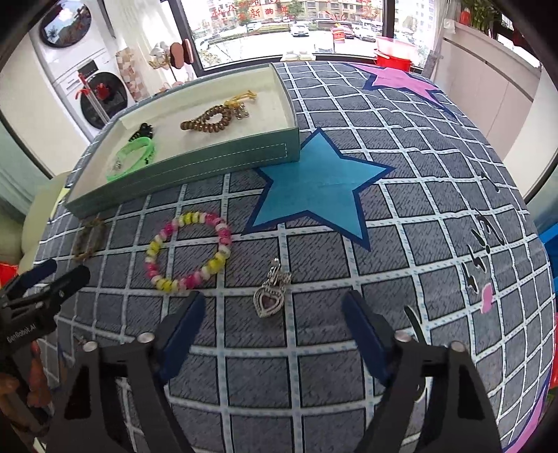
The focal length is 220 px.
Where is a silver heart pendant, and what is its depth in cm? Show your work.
Location: (268, 298)
Edges: (254, 305), (283, 295)
Apparent span = sqrt((283 - 254)**2 + (305 - 295)**2) = 31 px
Actual span ~ 1.9 cm
Distance = focal length * actual span / apparent span = 220 * 1.9 / 31 = 13.5 cm
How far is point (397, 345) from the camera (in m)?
0.061
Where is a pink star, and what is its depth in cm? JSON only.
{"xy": [388, 77], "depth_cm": 26.3}
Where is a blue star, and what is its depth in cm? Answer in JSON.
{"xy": [320, 186], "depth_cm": 16.2}
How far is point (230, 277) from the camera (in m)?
0.138
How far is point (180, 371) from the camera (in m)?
0.110
